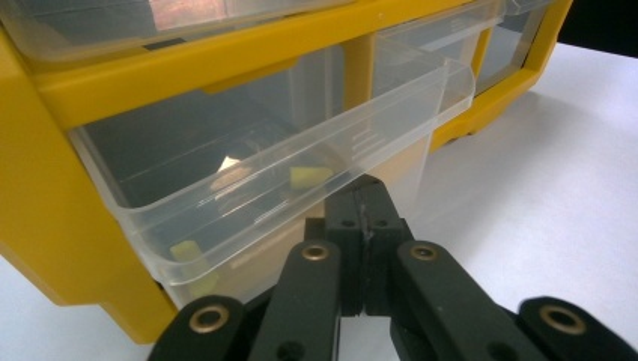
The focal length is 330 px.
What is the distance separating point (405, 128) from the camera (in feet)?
0.323

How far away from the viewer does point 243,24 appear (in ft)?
0.352

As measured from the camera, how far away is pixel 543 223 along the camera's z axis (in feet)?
0.656

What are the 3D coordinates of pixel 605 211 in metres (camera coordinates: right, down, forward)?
(0.184, 0.020, 0.208)

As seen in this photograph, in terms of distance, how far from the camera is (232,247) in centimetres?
7.2

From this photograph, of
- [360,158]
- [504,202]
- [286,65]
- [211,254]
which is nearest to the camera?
[211,254]

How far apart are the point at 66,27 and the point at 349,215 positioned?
8.4cm

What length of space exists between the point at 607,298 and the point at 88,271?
0.227 m

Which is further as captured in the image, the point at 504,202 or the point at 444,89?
the point at 504,202

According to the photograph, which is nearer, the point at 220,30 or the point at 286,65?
the point at 220,30

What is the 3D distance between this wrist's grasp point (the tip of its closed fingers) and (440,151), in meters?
0.166

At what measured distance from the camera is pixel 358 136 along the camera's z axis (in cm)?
8.7

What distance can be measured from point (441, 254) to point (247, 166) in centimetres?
4.6

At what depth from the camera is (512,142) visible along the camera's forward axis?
10.37 inches

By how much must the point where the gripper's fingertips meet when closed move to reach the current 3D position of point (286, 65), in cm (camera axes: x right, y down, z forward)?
(-2.2, -5.1, 0.9)

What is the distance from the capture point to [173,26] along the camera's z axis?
9.3 centimetres

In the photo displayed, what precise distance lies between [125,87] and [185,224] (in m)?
0.048

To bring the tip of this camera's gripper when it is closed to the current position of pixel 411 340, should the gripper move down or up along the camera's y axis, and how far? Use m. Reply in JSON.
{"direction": "down", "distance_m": 0.026}

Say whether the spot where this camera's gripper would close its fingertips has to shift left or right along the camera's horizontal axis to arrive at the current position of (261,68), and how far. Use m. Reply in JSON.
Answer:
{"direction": "left", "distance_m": 0.030}

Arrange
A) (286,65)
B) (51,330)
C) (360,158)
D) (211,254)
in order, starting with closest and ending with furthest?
(211,254), (360,158), (286,65), (51,330)

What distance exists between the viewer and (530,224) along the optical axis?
7.84 inches

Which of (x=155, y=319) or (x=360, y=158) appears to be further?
(x=155, y=319)

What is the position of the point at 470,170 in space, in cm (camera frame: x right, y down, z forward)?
(11.0, -0.7, 23.7)

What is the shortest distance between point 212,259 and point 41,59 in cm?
6.1

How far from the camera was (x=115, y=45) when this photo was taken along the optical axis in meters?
0.085

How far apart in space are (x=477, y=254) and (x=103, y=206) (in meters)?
0.178

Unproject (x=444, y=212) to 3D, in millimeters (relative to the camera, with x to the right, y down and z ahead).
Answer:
(79, 20, 206)
